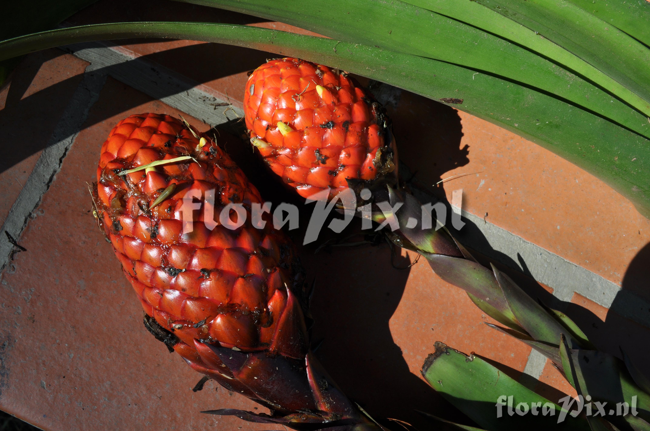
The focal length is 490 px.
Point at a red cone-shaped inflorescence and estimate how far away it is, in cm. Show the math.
Location: (315, 125)
Endpoints: (249, 78), (384, 173)
Span in the image = √((384 - 249)² + (173 - 78)²) = 165 px
Actual span ≈ 7.8 cm
Depth = focal length · actual span / span in the image = 490 · 7.8 / 165 = 23.2 cm
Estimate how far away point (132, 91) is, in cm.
28.4
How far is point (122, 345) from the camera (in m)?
0.274
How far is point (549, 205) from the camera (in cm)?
29.5
